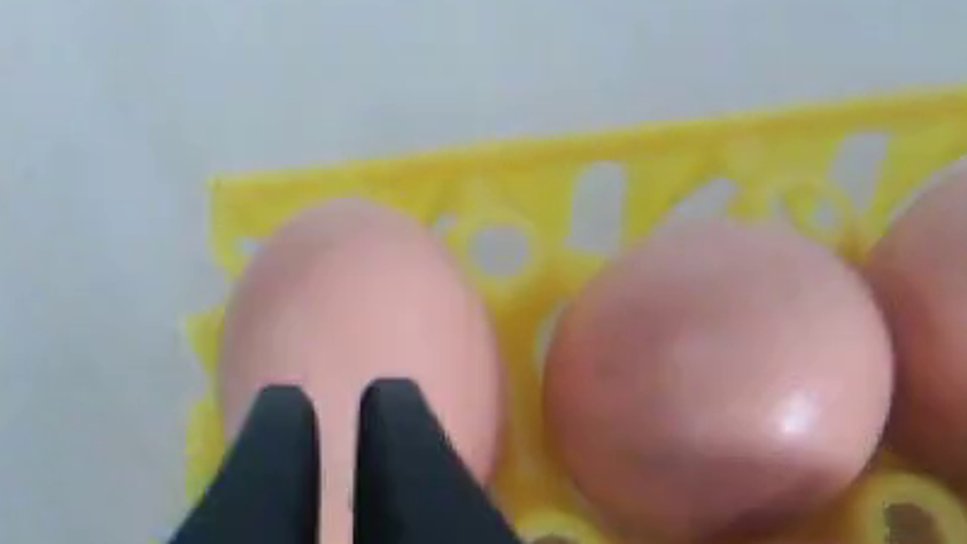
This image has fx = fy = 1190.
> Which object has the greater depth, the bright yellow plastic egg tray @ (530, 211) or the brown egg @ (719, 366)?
bright yellow plastic egg tray
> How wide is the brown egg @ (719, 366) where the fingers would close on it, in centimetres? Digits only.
4.5
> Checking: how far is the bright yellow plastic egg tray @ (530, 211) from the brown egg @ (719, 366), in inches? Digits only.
3.6
